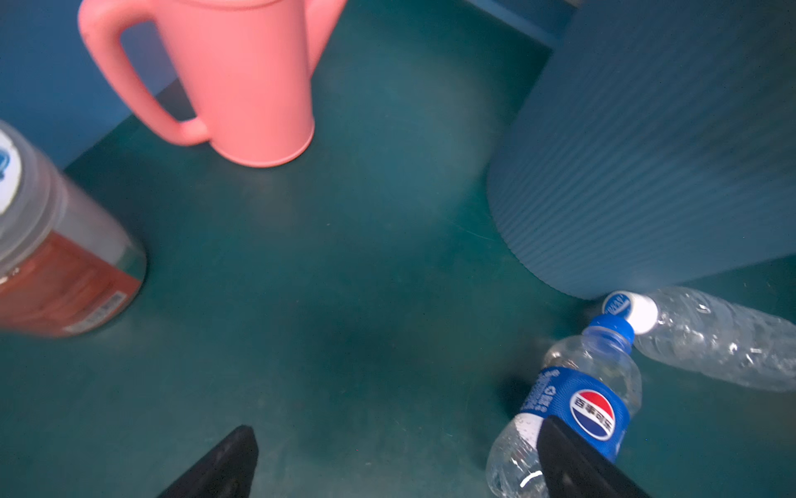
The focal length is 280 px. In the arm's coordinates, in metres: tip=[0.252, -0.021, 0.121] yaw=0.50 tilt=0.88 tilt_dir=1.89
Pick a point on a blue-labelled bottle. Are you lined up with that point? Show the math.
Blue-labelled bottle: at (587, 388)
Where the gripper would land, going straight down: (355, 414)
Error right in the picture ≈ 0.141 m
Error up in the picture ≈ 0.014 m
Picture right, in the arm's axes = (cos(yaw), sin(yaw)) = (cos(0.50), sin(0.50)) = (0.878, 0.479)
Picture up, in the arm's axes = (-sin(yaw), cos(yaw)) = (-0.479, 0.878)
Move = error right × picture right + error up × picture up = 0.141 × (0.878, 0.479) + 0.014 × (-0.479, 0.878) = (0.117, 0.080) m
Goal = tip + move = (0.252, -0.021) + (0.117, 0.080) = (0.369, 0.059) m
Length of the move = √(0.117² + 0.080²) = 0.142 m
Lined up (within 0.02 m)? 0.142 ≥ 0.02, so no
